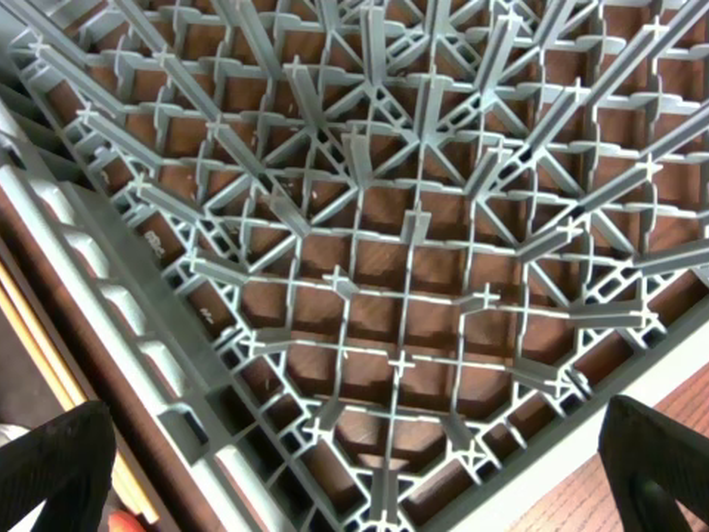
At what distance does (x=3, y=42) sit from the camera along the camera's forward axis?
351 millimetres

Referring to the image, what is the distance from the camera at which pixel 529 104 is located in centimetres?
32.5

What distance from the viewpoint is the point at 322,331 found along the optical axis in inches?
12.85

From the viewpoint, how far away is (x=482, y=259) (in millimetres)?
320

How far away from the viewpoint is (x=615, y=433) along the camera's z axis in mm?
90

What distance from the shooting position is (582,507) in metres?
0.304

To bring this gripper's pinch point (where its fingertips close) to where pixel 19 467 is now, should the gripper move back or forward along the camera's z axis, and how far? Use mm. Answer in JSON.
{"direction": "back", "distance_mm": 25}

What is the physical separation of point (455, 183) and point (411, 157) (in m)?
0.035

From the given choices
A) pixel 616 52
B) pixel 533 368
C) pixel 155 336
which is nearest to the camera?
pixel 155 336

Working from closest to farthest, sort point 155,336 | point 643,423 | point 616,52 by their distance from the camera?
1. point 643,423
2. point 155,336
3. point 616,52

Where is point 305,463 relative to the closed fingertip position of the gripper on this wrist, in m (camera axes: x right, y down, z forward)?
(-0.033, 0.096, 0.223)

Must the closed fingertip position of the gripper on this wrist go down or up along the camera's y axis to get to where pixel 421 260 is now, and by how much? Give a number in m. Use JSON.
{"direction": "up", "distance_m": 0.038}

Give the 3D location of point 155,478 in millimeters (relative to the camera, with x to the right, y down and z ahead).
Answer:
(-135, 144, 325)

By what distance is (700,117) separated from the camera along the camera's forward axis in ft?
0.901

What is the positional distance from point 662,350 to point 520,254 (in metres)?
0.101

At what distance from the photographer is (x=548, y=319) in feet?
1.035

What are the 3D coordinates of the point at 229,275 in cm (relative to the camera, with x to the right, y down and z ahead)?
(-8.2, 0.6, 31.5)

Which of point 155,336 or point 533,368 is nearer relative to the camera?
point 155,336

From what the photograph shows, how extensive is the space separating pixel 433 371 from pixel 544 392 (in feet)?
0.227

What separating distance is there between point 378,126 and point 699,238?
223 mm

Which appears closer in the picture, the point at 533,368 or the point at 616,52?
the point at 533,368

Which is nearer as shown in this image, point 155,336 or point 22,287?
point 155,336

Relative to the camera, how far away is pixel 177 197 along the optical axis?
1.001 feet

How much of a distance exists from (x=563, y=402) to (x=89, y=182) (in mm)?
357

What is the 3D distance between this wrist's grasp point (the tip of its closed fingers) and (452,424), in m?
0.215

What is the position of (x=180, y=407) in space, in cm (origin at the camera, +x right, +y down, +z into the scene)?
(-8.8, 7.1, 24.2)
